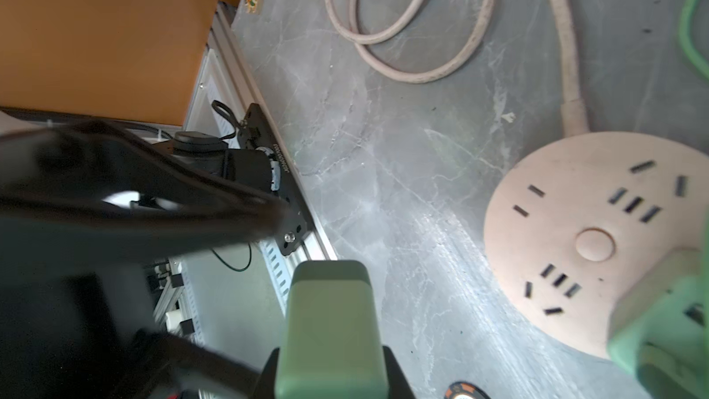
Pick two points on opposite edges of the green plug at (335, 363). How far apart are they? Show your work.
Real size ~ 2.5 cm
Edge pixels: (278, 363), (384, 363)
Size in pixels = 384 - 278 = 106 px
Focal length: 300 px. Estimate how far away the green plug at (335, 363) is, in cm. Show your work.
Depth = focal length * real size / size in pixels = 300 * 2.5 / 106 = 7.1 cm
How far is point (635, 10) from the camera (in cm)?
14.8
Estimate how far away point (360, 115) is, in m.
0.28
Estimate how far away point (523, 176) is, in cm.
16.2
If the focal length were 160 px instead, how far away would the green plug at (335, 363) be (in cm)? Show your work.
Depth = focal length * real size / size in pixels = 160 * 2.5 / 106 = 3.8 cm
